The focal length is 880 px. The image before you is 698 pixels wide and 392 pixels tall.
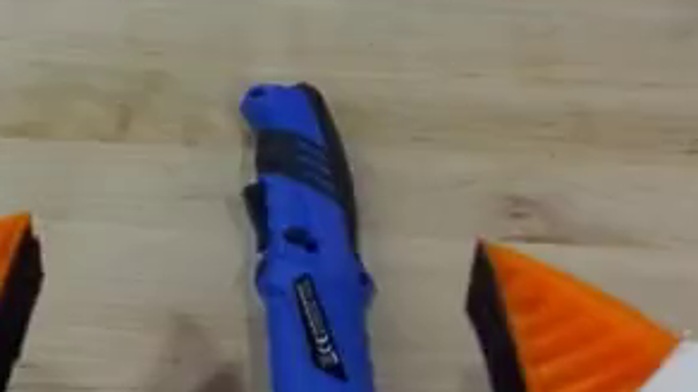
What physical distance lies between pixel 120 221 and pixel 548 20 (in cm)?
27.2

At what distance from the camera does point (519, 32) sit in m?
0.52

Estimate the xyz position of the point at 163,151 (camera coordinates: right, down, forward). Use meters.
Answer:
(-0.102, -0.024, 0.472)

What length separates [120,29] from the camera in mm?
496

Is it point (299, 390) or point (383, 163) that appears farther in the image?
point (383, 163)

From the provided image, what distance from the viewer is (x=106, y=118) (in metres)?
0.48

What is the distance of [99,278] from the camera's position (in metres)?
0.44

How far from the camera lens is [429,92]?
0.50 meters

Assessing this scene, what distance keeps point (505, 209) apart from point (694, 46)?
0.15m

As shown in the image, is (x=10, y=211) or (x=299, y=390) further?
(x=10, y=211)

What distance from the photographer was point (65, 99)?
477mm

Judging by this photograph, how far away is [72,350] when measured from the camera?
0.43 meters

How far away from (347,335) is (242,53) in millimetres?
182

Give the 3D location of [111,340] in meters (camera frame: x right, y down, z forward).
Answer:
(-0.120, 0.073, 0.434)

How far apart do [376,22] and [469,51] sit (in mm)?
56

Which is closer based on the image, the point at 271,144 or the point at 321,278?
the point at 321,278

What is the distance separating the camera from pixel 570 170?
49.4cm

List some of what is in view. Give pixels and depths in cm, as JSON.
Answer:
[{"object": "blue screwdriver", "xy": [309, 283], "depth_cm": 41.1}]
